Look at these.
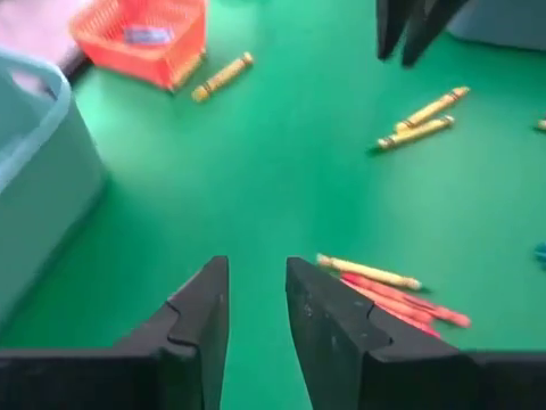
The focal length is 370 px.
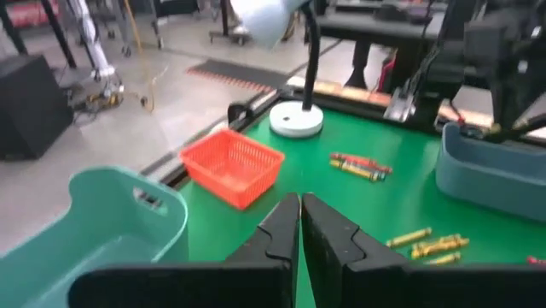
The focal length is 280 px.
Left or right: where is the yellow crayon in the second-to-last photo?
Right

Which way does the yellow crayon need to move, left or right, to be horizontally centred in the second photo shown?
Left

